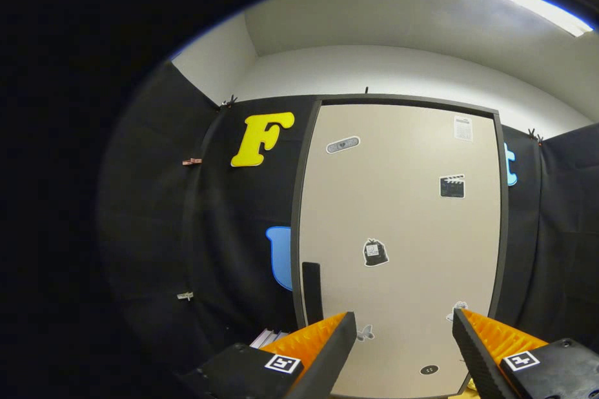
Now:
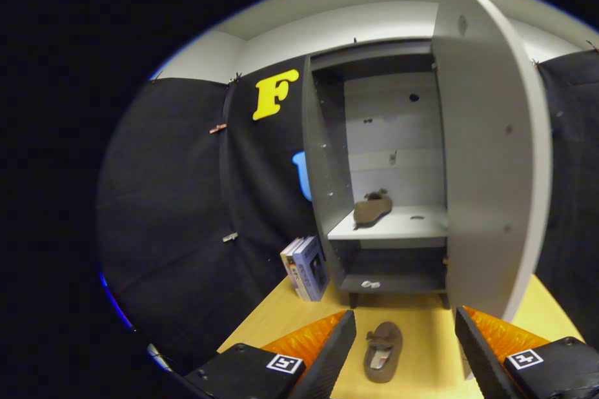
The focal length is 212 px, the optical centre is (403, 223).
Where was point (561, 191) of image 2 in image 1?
[550, 281]
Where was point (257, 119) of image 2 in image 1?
[235, 166]
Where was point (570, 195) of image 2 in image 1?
[561, 285]
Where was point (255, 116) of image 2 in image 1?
[233, 161]
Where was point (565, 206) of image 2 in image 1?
[553, 296]
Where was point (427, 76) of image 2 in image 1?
hidden
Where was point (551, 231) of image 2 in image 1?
[537, 320]
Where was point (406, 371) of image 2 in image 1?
out of view
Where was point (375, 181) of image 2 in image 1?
hidden
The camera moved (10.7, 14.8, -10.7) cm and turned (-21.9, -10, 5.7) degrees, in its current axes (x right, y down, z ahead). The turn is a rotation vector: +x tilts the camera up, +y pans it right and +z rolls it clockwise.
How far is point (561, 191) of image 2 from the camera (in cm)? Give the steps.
Same point in image 1: (550, 281)
Lens distortion: too large to triangulate
Estimated depth ≈ 93.8 cm
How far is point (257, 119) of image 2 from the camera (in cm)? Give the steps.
Same point in image 1: (235, 166)
Lens distortion: too large to triangulate
Estimated depth ≈ 82.1 cm
